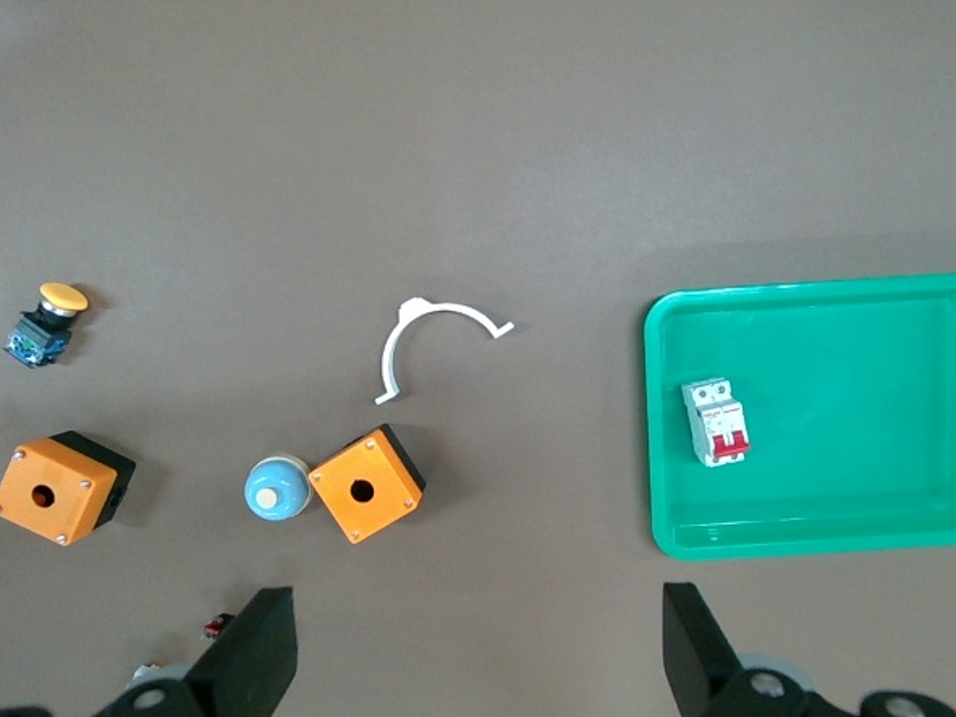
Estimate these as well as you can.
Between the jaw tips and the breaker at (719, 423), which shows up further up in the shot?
the breaker at (719, 423)
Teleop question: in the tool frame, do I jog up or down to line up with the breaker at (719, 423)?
down
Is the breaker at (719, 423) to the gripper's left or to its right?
right
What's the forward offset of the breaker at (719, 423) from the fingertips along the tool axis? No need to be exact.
about 39 cm
